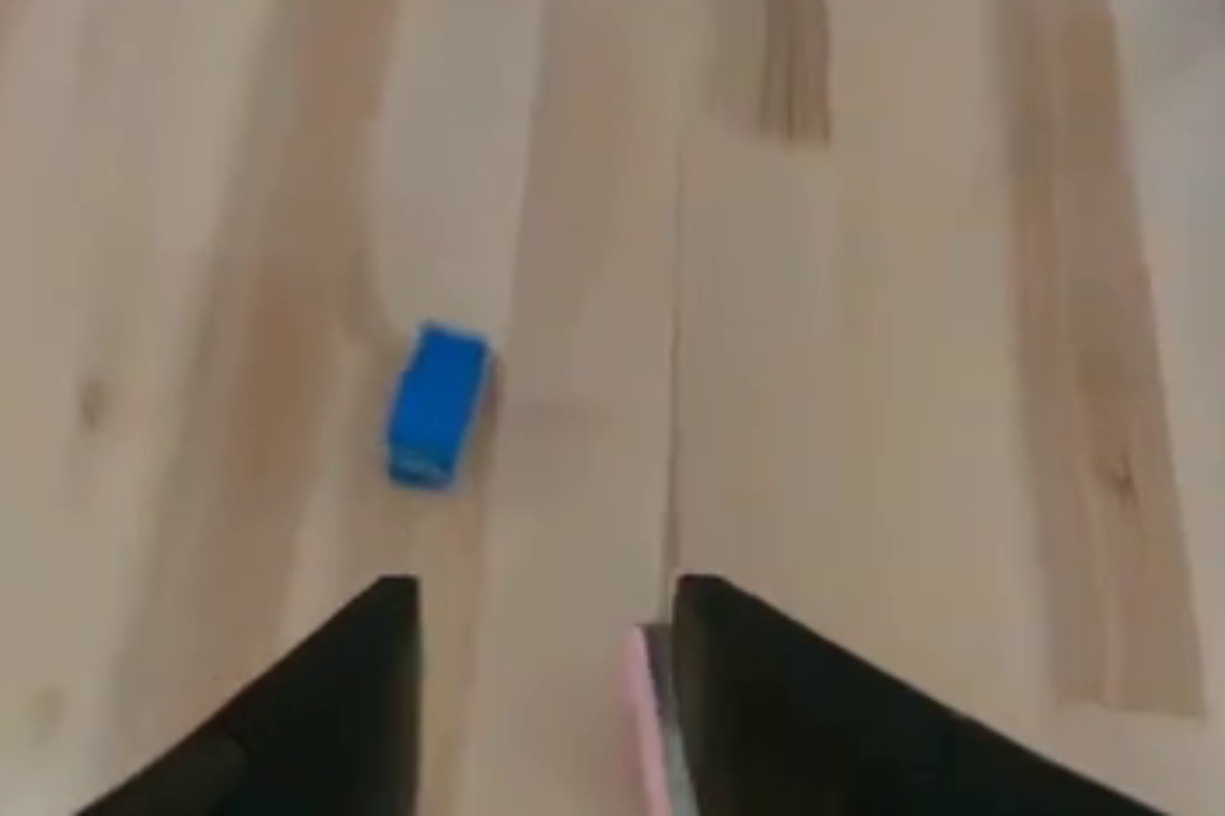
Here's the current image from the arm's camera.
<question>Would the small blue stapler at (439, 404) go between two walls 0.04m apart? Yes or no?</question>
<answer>yes</answer>
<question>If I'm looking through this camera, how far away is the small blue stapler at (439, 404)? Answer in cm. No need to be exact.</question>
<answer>27</answer>
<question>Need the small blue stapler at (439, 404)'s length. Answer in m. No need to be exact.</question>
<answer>0.04</answer>
